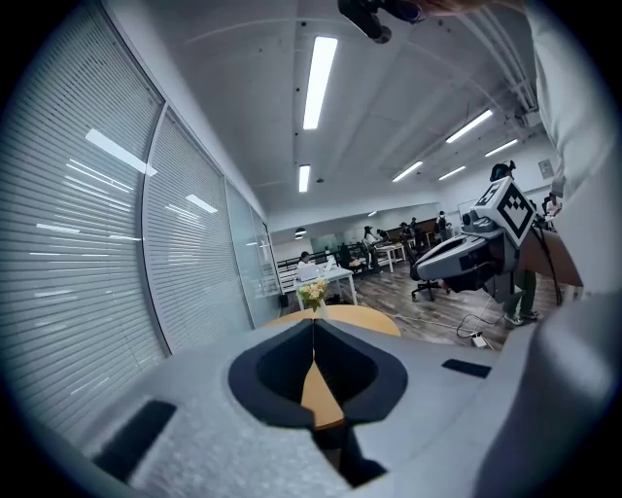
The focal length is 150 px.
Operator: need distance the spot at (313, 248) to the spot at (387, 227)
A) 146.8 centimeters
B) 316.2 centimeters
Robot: B
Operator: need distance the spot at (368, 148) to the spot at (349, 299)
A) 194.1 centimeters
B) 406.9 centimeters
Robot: B
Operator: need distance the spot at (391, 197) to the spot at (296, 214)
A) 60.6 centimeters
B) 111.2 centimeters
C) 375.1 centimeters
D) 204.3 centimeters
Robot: C
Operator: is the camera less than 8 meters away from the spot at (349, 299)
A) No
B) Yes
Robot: B
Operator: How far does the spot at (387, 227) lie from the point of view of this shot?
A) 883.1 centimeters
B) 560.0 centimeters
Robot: B
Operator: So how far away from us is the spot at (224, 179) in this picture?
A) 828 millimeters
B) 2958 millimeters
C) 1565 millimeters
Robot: C
